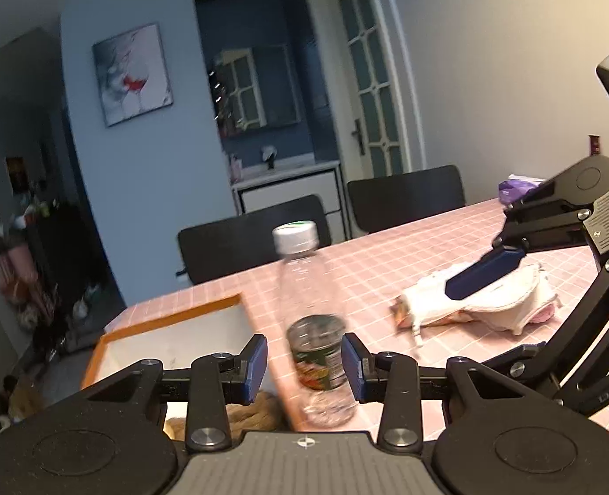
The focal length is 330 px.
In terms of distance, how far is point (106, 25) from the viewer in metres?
1.398

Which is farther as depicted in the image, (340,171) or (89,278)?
(89,278)

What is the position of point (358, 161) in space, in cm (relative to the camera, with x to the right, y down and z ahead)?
(36.1, -57.8, 215.1)

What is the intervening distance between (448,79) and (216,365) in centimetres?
134.0

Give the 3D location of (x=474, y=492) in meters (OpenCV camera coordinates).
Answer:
(0.027, 0.038, 0.036)

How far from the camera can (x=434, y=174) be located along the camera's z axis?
1007 millimetres

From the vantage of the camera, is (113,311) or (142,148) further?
(113,311)

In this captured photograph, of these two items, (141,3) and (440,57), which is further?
(141,3)

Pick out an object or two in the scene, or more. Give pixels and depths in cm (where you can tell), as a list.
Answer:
- table (392, 251): 75.9 cm
- clear plastic bottle (314, 321)

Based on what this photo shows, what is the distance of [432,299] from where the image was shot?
43.6 cm

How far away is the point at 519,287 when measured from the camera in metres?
0.377

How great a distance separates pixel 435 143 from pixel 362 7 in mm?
983

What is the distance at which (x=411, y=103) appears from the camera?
1.332m

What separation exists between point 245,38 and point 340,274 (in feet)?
7.685

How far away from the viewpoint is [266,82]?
7.812 ft

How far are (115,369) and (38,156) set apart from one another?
147.00 inches

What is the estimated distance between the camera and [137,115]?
5.405 ft

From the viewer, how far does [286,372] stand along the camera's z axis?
428 millimetres
